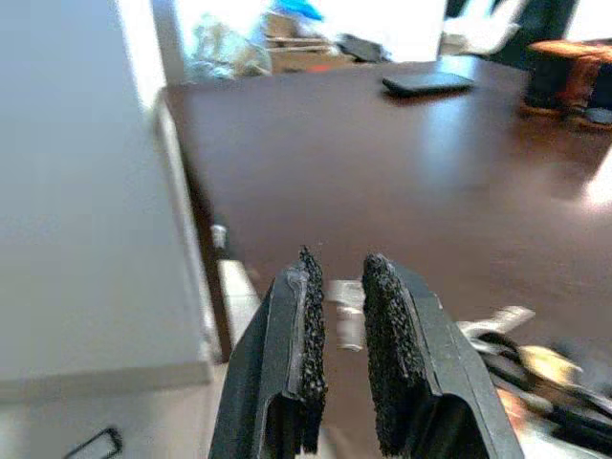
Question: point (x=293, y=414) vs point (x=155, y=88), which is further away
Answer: point (x=155, y=88)

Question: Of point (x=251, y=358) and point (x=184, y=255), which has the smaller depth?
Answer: point (x=251, y=358)

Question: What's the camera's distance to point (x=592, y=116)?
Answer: ~49.3 cm

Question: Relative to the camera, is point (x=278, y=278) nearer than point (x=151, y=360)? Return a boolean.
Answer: true

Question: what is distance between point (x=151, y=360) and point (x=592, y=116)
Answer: ~94.0 cm

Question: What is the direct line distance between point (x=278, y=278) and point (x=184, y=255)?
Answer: ~71.0 cm

